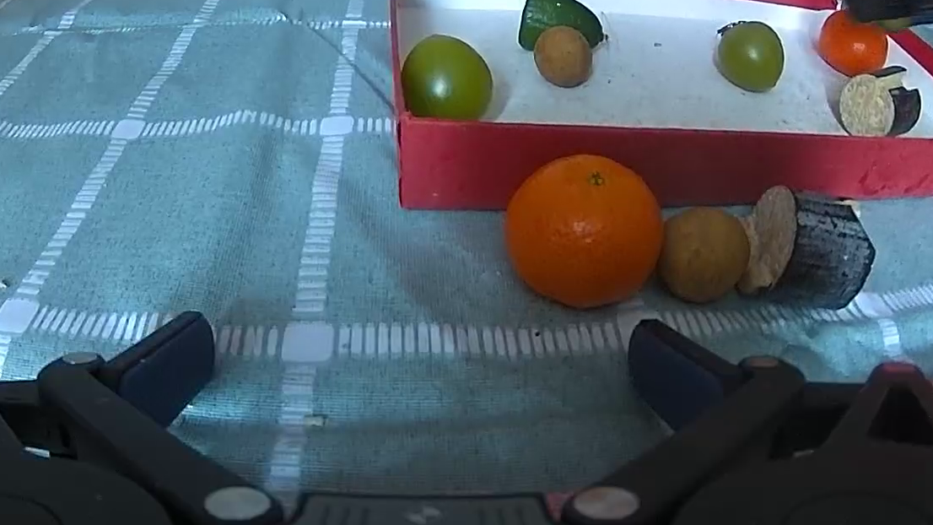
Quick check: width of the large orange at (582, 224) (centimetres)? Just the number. 4.3
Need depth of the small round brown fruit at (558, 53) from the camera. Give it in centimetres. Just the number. 25.8
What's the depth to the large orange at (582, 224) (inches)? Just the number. 6.1
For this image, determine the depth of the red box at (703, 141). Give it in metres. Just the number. 0.191
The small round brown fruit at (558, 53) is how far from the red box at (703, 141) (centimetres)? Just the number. 8.6
